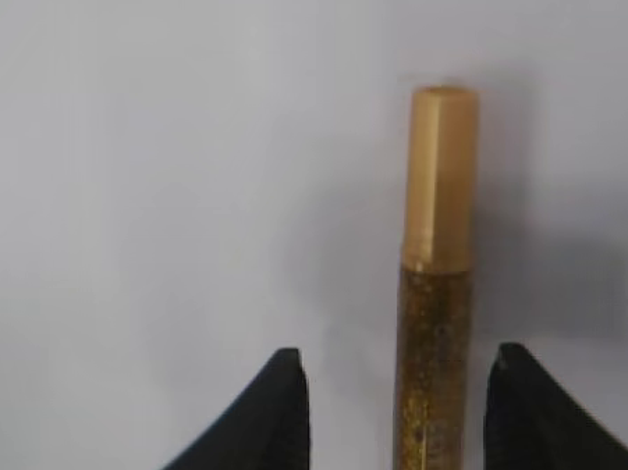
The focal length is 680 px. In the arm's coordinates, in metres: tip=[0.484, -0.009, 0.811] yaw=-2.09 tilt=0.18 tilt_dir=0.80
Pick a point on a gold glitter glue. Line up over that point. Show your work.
Gold glitter glue: pixel (432, 417)
Where the gripper would land: (400, 341)
Error right in the picture ≈ 0.007 m
Error up in the picture ≈ -0.016 m
Picture right, in the arm's axes = (cos(yaw), sin(yaw)) = (cos(-2.09), sin(-2.09)) = (-0.496, -0.868)
Picture up, in the arm's axes = (-sin(yaw), cos(yaw)) = (0.868, -0.496)
Move = error right · picture right + error up · picture up = 0.007 · (-0.496, -0.868) + (-0.016) · (0.868, -0.496) = (-0.017, 0.002) m
Target = tip + move = (0.484, -0.009) + (-0.017, 0.002) = (0.467, -0.007) m
Distance to move = √((-0.017)² + 0.002²) = 0.017 m
Lined up already (within 0.02 m)? 0.017 < 0.02, so yes
